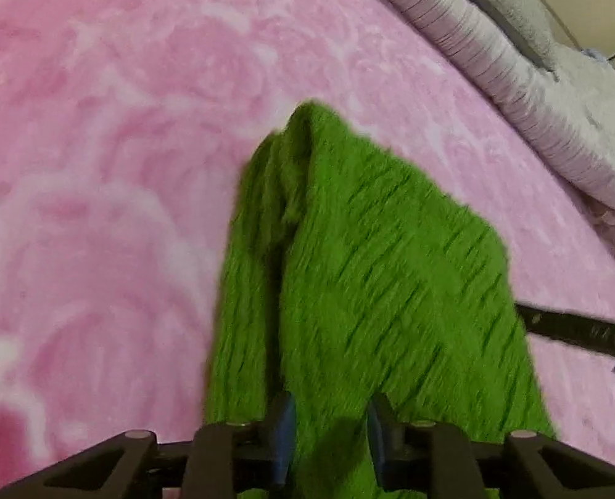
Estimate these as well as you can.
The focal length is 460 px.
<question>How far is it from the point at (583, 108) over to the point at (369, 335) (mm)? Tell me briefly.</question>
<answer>They're about 1120 mm apart.</answer>
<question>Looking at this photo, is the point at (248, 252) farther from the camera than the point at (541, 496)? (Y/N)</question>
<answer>Y</answer>
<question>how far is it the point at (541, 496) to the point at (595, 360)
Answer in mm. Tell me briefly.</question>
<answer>Estimated: 656 mm.</answer>
